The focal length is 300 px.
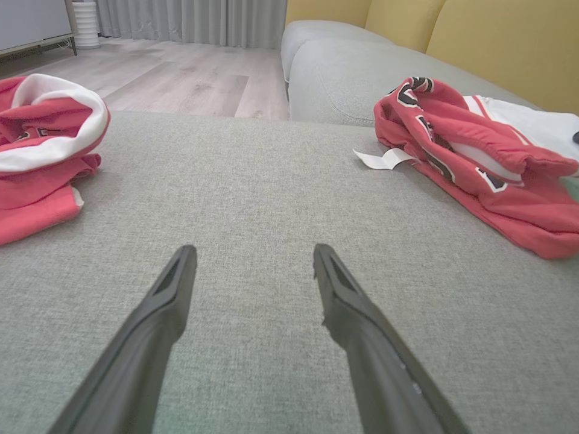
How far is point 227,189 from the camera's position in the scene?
0.23 meters

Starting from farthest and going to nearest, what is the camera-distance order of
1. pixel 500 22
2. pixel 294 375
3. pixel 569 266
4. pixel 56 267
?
pixel 500 22, pixel 569 266, pixel 56 267, pixel 294 375

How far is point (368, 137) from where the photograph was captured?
1.155 feet

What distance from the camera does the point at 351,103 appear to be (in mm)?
615

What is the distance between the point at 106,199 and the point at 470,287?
0.24 m

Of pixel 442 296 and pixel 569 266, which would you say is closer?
pixel 442 296

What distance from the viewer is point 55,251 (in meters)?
0.16

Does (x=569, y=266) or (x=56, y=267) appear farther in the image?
(x=569, y=266)

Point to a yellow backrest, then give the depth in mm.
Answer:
(531, 48), 877 mm

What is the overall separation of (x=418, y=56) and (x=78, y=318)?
126.9 cm

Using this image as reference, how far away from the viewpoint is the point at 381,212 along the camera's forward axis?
0.733 ft

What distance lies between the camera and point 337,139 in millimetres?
334

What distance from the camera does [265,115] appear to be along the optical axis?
1.53m

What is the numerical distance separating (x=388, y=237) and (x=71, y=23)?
311.5cm

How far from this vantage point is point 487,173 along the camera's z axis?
0.22 m

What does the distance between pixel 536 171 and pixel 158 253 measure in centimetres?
26.0

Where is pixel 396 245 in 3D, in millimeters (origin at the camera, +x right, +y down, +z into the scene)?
(68, 19, 198)

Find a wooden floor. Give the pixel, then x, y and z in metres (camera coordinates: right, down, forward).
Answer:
[181,78], at (-0.727, -0.941, 1.956)

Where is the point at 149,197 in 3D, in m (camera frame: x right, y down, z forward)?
(-0.102, -0.015, 0.207)
